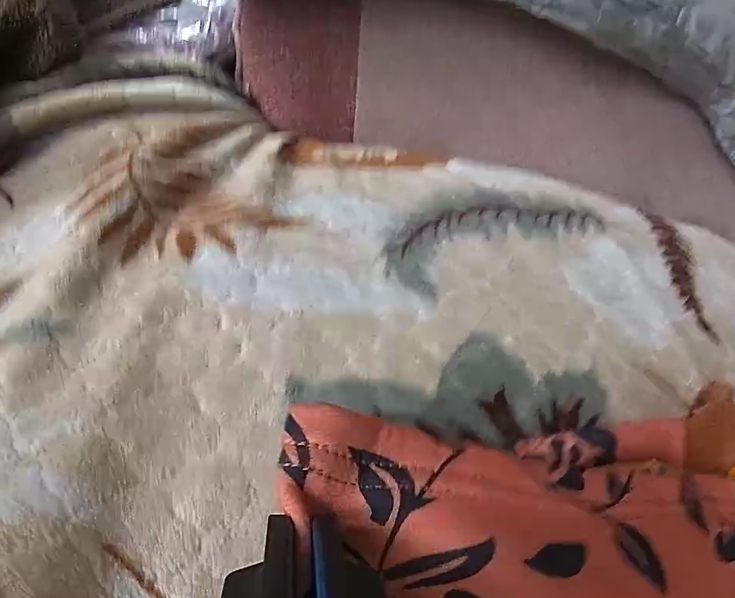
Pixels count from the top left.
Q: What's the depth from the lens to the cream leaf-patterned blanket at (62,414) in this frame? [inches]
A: Its depth is about 5.4 inches.
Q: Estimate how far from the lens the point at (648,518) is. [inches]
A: The camera is 5.2 inches from the point at (648,518).
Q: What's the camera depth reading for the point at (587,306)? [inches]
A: Estimated at 10.2 inches.
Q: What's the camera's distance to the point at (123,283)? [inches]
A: Its depth is about 7.8 inches.
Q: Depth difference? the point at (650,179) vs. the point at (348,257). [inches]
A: Depth difference is 7.4 inches.
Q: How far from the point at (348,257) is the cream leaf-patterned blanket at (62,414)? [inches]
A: Roughly 6.1 inches in a straight line.
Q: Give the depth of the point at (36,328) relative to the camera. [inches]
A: Estimated at 6.3 inches.
